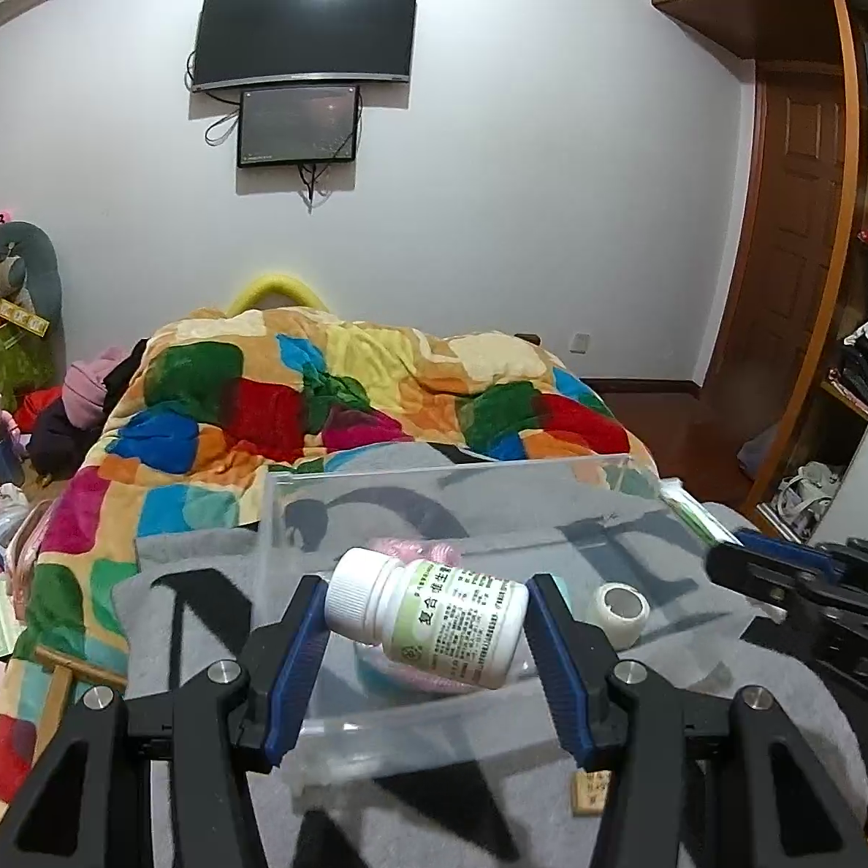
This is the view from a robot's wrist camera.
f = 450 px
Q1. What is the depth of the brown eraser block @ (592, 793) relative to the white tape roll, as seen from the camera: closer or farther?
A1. Closer.

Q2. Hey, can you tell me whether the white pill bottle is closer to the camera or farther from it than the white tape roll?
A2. Closer.

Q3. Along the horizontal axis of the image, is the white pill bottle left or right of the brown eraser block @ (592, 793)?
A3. Left.

